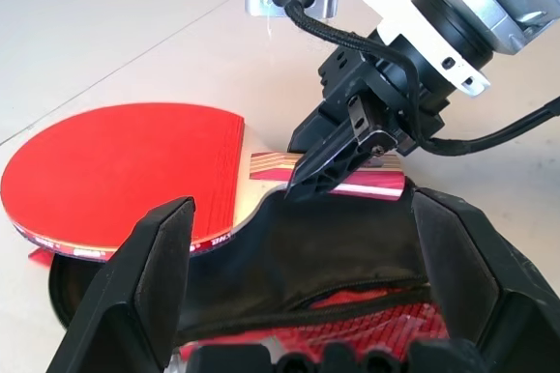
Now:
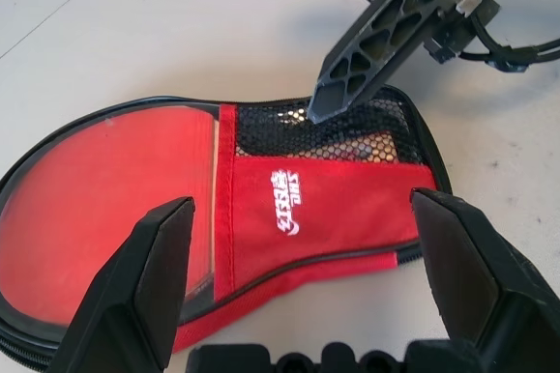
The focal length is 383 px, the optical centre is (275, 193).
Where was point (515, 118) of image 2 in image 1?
[502, 199]
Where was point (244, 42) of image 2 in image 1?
[284, 116]
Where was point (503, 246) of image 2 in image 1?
on the gripper
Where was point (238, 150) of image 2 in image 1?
moved
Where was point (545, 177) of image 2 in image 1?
[525, 246]
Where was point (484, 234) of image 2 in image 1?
on the gripper
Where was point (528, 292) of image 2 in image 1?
on the gripper
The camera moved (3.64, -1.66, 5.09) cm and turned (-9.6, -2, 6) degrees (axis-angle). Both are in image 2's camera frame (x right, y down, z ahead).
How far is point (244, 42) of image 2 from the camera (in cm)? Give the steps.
Match in image 1: (284, 116)
Lens distortion: small
Without the rotation = (284, 116) rotated by (9.6, 2, -6) degrees = (286, 45)
Parallax in x = 286 − 244 = 42 px
Pixels from centre = 286 − 275 = 11 px
Depth = (focal length × move right − pixels from centre × move ahead) / parallax = (383 × 3.64 − 11 × 5.09) / 42 = (1394.12 − 55.99) / 42 = 1338.13 / 42 = 31.9 cm
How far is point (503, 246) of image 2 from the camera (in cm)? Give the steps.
Match in image 1: it moves with the camera, so can't triangulate
Depth by eye ≈ 8.2 cm
